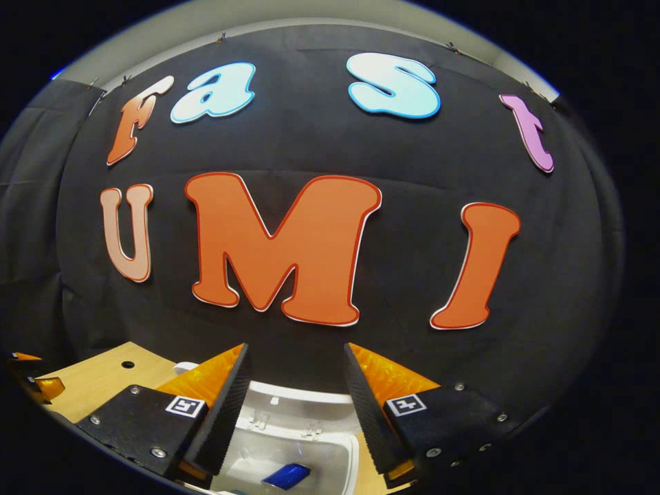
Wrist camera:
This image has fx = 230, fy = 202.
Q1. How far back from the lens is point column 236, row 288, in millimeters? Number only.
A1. 374

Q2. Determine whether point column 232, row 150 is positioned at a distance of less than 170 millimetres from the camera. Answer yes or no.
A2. No

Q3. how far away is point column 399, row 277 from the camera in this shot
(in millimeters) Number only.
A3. 353

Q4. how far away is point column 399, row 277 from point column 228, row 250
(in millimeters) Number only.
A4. 297

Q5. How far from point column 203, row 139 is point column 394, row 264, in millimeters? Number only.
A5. 427

